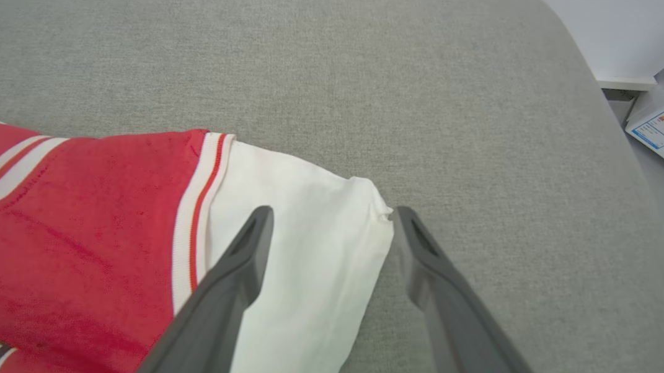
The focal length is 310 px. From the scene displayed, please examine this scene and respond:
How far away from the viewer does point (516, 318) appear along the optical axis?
17.1 centimetres

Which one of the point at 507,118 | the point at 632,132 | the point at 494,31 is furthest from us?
the point at 632,132

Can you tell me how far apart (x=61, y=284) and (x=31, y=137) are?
0.269 ft

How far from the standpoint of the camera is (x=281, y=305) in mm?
145

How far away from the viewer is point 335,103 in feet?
0.721

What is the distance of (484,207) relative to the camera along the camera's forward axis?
198 millimetres

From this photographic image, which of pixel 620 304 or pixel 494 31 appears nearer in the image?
pixel 620 304

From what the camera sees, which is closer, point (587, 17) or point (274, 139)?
point (274, 139)

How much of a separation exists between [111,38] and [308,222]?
0.721 ft

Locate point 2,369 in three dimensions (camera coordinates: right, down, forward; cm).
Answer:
(-14.7, 8.2, 12.1)

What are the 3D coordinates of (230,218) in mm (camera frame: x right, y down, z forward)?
(-55, 17, 161)

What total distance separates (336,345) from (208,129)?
0.505 ft

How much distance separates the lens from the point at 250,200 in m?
0.166

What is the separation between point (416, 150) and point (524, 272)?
0.102 meters

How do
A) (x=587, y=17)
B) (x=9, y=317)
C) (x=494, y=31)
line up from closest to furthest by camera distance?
(x=9, y=317), (x=494, y=31), (x=587, y=17)

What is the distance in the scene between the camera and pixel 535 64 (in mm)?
270

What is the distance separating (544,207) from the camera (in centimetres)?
20.4

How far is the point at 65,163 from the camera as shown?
0.491 feet

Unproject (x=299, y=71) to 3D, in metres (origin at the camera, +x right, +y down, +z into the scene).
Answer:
(-0.024, -0.087, 0.230)

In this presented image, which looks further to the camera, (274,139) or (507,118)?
(507,118)

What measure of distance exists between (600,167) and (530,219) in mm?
88

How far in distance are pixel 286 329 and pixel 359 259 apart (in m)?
0.051

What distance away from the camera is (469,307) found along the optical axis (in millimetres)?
68
